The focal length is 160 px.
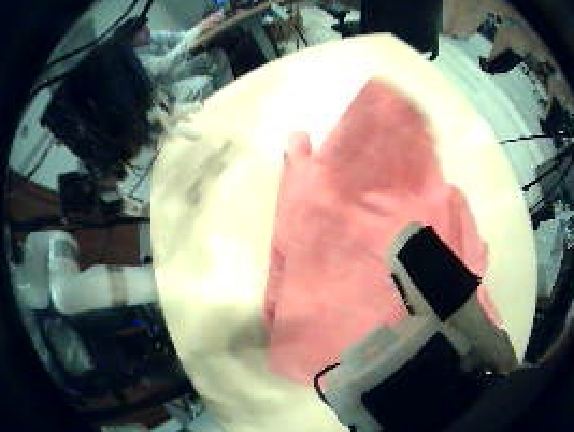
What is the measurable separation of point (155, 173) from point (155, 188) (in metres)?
0.054

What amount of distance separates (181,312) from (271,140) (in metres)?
0.367

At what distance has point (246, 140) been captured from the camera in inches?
10.54

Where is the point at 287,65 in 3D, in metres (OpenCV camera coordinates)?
(-0.007, -0.340, 0.280)

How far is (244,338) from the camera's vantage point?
209 millimetres

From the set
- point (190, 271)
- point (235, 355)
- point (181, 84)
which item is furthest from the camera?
point (181, 84)

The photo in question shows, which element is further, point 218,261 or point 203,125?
point 203,125

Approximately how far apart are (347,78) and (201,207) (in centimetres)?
35.5

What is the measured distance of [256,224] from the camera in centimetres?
23.1

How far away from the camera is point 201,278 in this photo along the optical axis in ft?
0.836

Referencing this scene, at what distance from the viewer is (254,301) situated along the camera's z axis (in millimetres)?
213

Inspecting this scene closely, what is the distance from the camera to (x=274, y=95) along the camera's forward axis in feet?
0.883

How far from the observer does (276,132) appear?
0.248m

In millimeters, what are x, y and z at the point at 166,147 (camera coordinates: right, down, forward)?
(-350, -194, 382)

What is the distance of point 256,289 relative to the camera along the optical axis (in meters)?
0.215

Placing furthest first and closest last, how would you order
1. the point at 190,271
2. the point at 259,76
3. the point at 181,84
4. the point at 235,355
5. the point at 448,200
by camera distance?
the point at 181,84 → the point at 259,76 → the point at 190,271 → the point at 235,355 → the point at 448,200

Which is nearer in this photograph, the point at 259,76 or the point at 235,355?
the point at 235,355

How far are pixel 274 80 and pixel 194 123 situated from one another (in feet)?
0.741

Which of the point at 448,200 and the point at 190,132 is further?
the point at 190,132

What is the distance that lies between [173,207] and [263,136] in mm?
244

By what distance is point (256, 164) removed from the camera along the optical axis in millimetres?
249

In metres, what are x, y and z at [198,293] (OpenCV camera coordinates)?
(-0.158, 0.136, 0.253)

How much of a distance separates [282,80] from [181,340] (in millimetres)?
586
